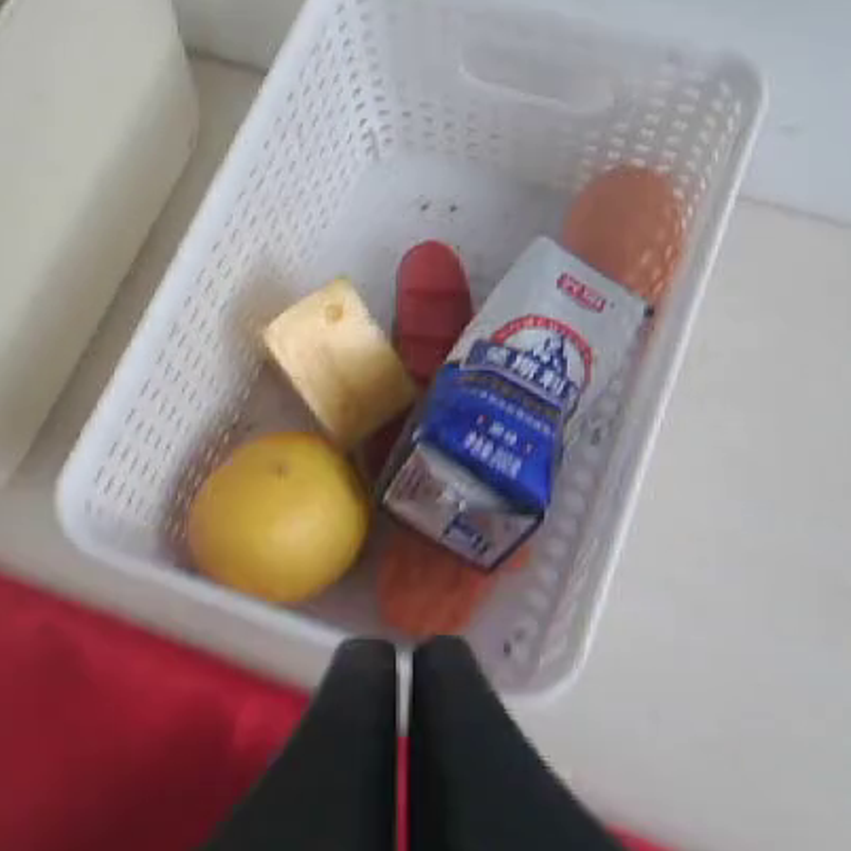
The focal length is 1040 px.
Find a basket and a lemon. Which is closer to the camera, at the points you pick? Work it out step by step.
Basket: at (428, 111), depth ≈ 38.3 cm
Lemon: at (278, 519), depth ≈ 30.6 cm
Depths: 30.6 < 38.3
Closer to the camera: lemon
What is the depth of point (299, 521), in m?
0.31
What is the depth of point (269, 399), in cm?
37.2
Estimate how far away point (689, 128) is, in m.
0.34
